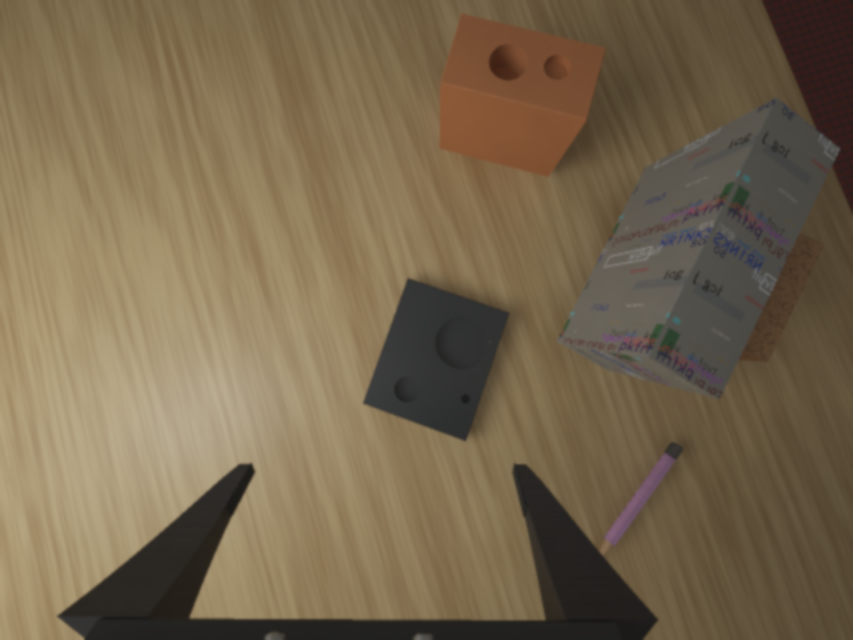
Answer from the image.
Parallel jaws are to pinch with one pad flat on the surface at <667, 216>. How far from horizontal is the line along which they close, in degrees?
12
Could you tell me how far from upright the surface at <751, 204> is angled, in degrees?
78
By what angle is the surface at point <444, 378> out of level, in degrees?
0
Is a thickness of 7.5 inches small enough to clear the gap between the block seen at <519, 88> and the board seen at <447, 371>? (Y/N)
N
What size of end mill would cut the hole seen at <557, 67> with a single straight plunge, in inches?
0.6
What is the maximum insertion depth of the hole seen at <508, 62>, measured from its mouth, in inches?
0.6
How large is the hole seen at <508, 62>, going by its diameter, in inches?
0.9
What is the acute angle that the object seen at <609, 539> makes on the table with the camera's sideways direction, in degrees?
53
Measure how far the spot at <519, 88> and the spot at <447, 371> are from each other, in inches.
6.9
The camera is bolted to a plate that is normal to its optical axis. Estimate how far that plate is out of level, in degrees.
4
